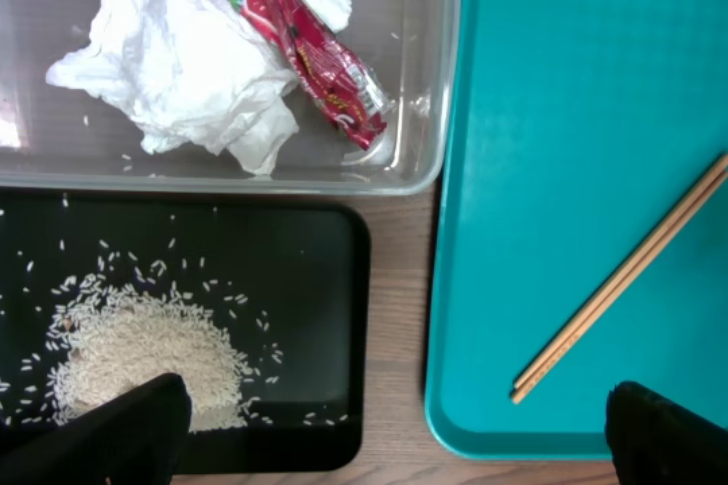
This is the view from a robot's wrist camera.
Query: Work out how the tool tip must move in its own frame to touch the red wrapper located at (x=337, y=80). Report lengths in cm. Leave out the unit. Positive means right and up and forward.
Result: (-3.8, 4.5, 21.2)
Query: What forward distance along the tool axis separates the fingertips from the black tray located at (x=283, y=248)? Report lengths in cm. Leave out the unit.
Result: 20.7
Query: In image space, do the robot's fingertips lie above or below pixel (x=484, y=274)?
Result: Below.
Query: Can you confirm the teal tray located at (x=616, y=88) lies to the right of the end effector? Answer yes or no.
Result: Yes.
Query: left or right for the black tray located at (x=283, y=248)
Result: left
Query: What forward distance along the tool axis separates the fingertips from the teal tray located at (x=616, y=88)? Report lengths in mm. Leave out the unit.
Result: 264
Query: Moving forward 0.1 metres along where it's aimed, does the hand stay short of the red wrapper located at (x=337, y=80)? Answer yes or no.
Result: Yes.
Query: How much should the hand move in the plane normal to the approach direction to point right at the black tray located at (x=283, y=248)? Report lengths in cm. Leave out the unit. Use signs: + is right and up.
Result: (-8.2, -6.7)
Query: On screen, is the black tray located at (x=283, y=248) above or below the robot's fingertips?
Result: Above.
